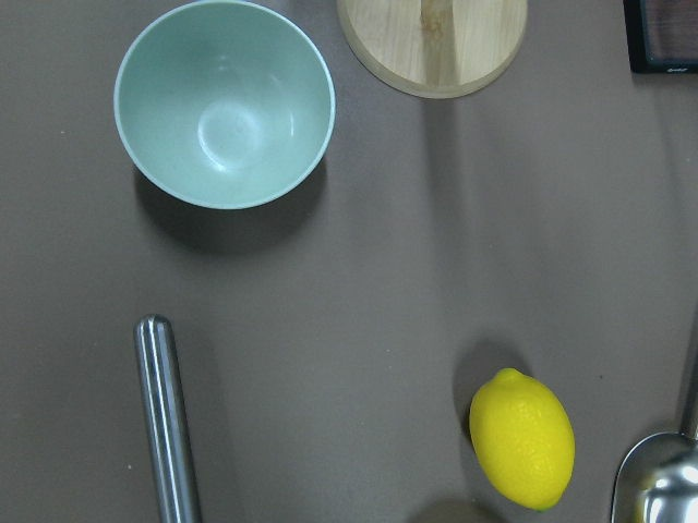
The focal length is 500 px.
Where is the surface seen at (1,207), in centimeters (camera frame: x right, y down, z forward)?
(-23.9, -3.6, 34.5)

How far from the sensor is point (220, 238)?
0.36 metres

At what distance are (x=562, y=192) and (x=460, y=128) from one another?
0.307ft

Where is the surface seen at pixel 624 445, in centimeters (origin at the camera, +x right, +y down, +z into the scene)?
(20.7, 14.0, 38.0)

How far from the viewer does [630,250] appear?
394 mm

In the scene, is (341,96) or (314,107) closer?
(314,107)

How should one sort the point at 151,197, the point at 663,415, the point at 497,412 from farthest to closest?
the point at 663,415 > the point at 151,197 > the point at 497,412

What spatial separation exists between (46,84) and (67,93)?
0.01 m

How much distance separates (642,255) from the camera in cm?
39.5

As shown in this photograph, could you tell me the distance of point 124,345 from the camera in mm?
346

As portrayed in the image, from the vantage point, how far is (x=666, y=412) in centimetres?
38.6

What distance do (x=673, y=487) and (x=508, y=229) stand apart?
0.22 m

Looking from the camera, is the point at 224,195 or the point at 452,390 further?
the point at 452,390

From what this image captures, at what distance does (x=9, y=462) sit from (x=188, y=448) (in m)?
0.12

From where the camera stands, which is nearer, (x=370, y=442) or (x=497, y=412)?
(x=497, y=412)

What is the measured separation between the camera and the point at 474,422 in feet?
1.11

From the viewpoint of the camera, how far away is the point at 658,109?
1.337 ft

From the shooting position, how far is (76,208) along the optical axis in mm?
351

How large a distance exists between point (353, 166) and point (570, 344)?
0.21 metres

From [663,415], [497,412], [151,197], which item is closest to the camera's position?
[497,412]

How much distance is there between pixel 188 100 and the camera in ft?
1.15

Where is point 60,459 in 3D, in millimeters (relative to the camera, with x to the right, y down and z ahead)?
(-194, 133, 336)

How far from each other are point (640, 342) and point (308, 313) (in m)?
0.26
